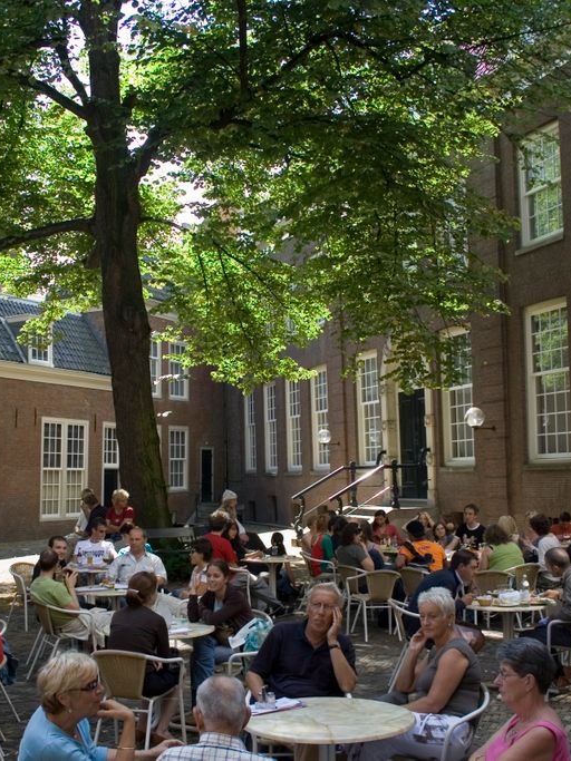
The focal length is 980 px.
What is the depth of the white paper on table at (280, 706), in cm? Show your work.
Opposite edges: (250, 710), (302, 702)
Physical size ≈ 26.9 cm
Size in the image = sqrt((302 - 250)^2 + (710 - 702)^2) = 53 px
Depth = focal length * physical size / size in the image = 980 * 26.9 / 53 = 497.4 cm
